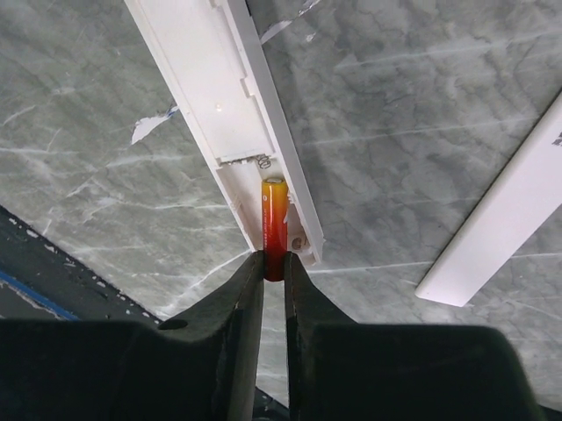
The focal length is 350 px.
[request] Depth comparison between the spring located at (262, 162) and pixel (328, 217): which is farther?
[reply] Pixel (328, 217).
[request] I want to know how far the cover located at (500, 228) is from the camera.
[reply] 15.1 cm.
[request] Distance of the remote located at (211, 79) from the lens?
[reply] 10.6 cm.
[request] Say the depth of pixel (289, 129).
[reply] 13.9 cm.
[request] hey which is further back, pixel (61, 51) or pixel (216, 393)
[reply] Pixel (61, 51).
